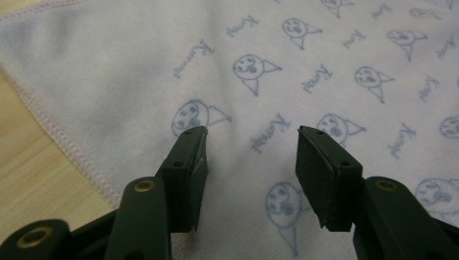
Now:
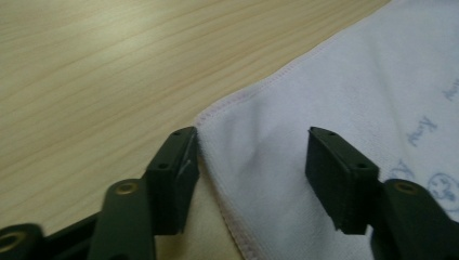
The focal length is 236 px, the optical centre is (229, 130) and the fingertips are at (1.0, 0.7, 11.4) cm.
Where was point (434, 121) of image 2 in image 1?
[257, 19]
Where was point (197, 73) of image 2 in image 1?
out of view
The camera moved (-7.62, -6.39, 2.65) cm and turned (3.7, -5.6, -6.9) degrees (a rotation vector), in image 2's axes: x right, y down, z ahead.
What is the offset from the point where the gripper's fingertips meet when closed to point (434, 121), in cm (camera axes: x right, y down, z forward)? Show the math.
Match in image 1: (257, 19)
Lens distortion: small
Corrected for the turn = (257, 19) rotated by (-3.7, 5.6, 6.9) degrees = (292, 41)
Parallax in x = 292 - 434 = -142 px
Pixels from centre = 292 - 229 = 63 px
Depth = (focal length * move right - pixels from centre * move ahead) / parallax = (236 * (-7.62) - 63 * 2.65) / (-142) = (-1798.32 - 166.95) / (-142) = -1965.27 / (-142) = 13.8 cm
Right of the camera = (x - centre x) * depth / focal length = (434 - 229) * 13.8 / 236 = 12.0 cm
Down from the camera = (y - centre y) * depth / focal length = (121 - 130) * 13.8 / 236 = -0.5 cm
From the fingertips = (right, down, depth) - fingertips = (12.0, -0.5, 13.8) - (1.0, 0.7, 11.4) = (11.0, -1.2, 2.4) cm
Between the fingers? no
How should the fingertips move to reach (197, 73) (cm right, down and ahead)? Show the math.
Match in image 1: out of view, so can't triangulate
Estimated depth ~ 13.9 cm
Right of the camera = (x - centre x) * depth / focal length = (197 - 229) * 13.9 / 236 = -1.9 cm
Down from the camera = (y - centre y) * depth / focal length = (73 - 130) * 13.9 / 236 = -3.4 cm
From the fingertips = (right, down, depth) - fingertips = (-1.9, -3.4, 13.9) - (1.0, 0.7, 11.4) = (-2.9, -4.1, 2.5) cm
Between the fingers? no
